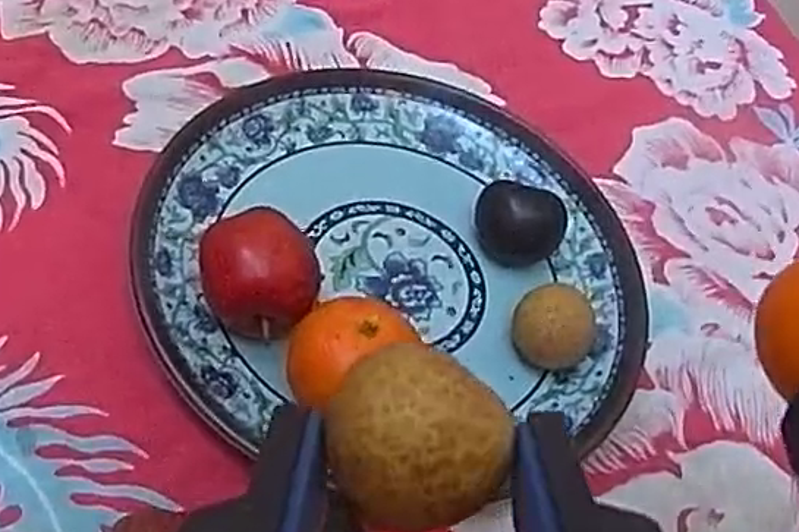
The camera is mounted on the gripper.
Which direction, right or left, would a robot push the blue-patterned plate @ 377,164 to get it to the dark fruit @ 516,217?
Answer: right
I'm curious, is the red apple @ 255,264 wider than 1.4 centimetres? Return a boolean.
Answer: true
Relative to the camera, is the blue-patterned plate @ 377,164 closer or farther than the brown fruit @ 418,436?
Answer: farther
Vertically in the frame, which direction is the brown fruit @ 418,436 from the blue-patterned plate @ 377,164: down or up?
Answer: down
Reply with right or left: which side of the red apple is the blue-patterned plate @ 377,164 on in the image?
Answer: right
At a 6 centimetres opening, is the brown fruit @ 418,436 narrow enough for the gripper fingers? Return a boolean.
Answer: true
